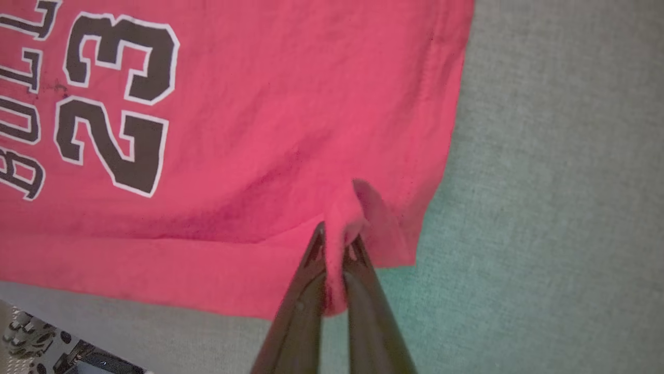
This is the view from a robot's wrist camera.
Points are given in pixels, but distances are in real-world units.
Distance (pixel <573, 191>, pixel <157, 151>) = 0.208 meters.
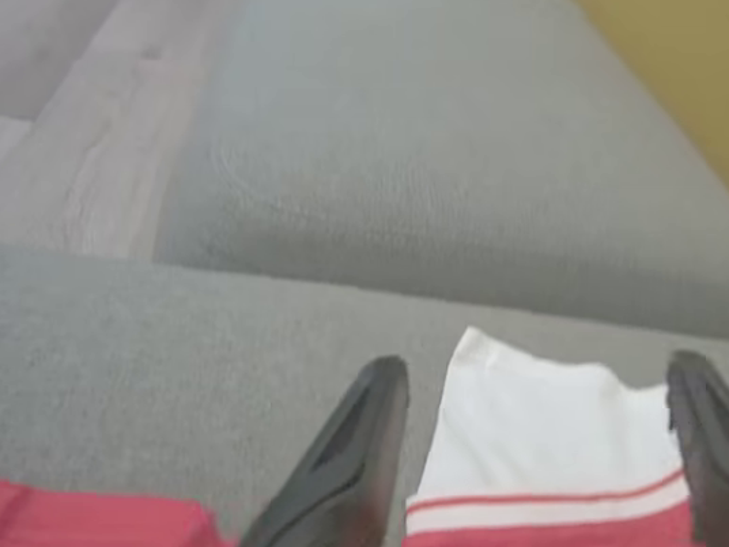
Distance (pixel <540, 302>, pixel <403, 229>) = 0.123 meters.
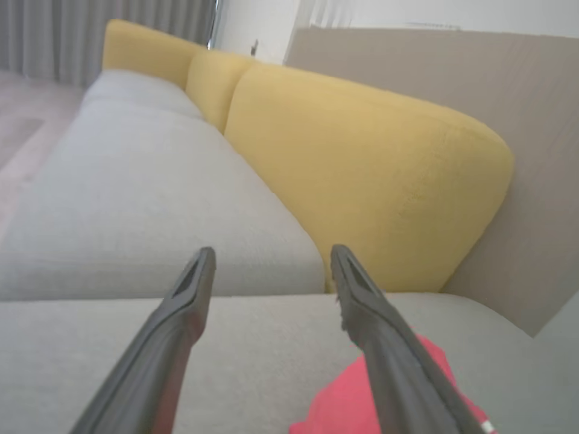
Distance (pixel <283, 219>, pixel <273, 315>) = 0.330 meters.
